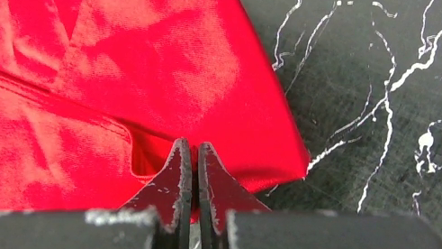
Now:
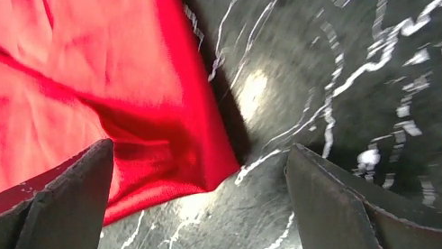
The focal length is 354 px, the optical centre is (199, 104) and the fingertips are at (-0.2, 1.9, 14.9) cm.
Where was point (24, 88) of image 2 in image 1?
[22, 103]
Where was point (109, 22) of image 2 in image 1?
[153, 24]
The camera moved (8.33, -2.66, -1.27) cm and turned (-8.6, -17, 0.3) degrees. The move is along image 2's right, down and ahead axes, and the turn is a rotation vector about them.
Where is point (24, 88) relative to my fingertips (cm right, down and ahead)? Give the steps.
Match in image 1: (22, 103)
Lens distortion: small
Corrected for the turn = (22, 103) rotated by (8.6, 17, -0.3) degrees = (138, 52)
Parallax in x = 138 - 24 = 114 px
Pixels from centre = 138 - 199 = -61 px
Depth = (focal length × move right - pixels from centre × move ahead) / parallax = (354 × 8.33 - (-61) × (-1.27)) / 114 = (2948.82 - 77.47) / 114 = 2871.35 / 114 = 25.2 cm
Right of the camera = (x - centre x) × depth / focal length = (24 - 199) × 25.2 / 354 = -12.5 cm
Down from the camera = (y - centre y) × depth / focal length = (88 - 104) × 25.2 / 354 = -1.1 cm
Offset = (right, down, depth) - fingertips = (-12.5, -1.1, 25.2) - (-0.2, 1.9, 14.9) = (-12.3, -3.0, 10.3) cm
Would closing now pinch that exact spot? no
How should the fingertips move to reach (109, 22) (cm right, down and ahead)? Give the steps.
Match in image 1: (153, 24)
Lens distortion: small
Corrected for the turn = (153, 24) rotated by (8.6, 17, -0.3) degrees = (259, -35)
Parallax in x = 259 - 109 = 150 px
Pixels from centre = 259 - 199 = 60 px
Depth = (focal length × move right - pixels from centre × move ahead) / parallax = (354 × 8.33 - 60 × (-1.27)) / 150 = (2948.82 - (-76.2)) / 150 = 3025.02 / 150 = 20.2 cm
Right of the camera = (x - centre x) × depth / focal length = (109 - 199) × 20.2 / 354 = -5.1 cm
Down from the camera = (y - centre y) × depth / focal length = (22 - 104) × 20.2 / 354 = -4.7 cm
Offset = (right, down, depth) - fingertips = (-5.1, -4.7, 20.2) - (-0.2, 1.9, 14.9) = (-4.9, -6.6, 5.3) cm
Would closing now pinch that exact spot? no
